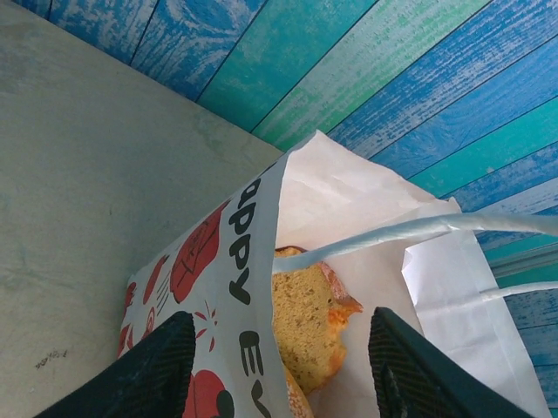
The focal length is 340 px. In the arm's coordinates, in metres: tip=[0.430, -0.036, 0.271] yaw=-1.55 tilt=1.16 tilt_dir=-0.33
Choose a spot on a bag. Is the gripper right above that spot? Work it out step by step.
Bag: pixel (323, 196)
Spot straight below the gripper: (257, 335)
Gap right in the picture ≈ 0.052 m
Gap up in the picture ≈ 0.082 m
Picture right, in the arm's axes = (cos(yaw), sin(yaw)) = (cos(-1.55), sin(-1.55)) = (0.021, -1.000)
Picture up, in the arm's axes = (-sin(yaw), cos(yaw)) = (1.000, 0.021)
Move = gap right × picture right + gap up × picture up = 0.052 × (0.021, -1.000) + 0.082 × (1.000, 0.021) = (0.083, -0.050) m
Target = tip + move = (0.430, -0.036) + (0.083, -0.050) = (0.513, -0.086) m
Length of the move = √(0.083² + (-0.050)²) = 0.097 m
Lined up (within 0.02 m)? 0.097 ≥ 0.02, so no
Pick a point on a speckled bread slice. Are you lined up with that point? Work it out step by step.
Speckled bread slice: pixel (315, 306)
Spot straight below the gripper: (257, 335)
Gap right in the picture ≈ 0.111 m
Gap up in the picture ≈ 0.050 m
Picture right, in the arm's axes = (cos(yaw), sin(yaw)) = (cos(-1.55), sin(-1.55)) = (0.021, -1.000)
Picture up, in the arm's axes = (-sin(yaw), cos(yaw)) = (1.000, 0.021)
Move = gap right × picture right + gap up × picture up = 0.111 × (0.021, -1.000) + 0.050 × (1.000, 0.021) = (0.052, -0.110) m
Target = tip + move = (0.430, -0.036) + (0.052, -0.110) = (0.482, -0.146) m
Length of the move = √(0.052² + (-0.110)²) = 0.122 m
Lined up (within 0.02 m)? 0.122 ≥ 0.02, so no
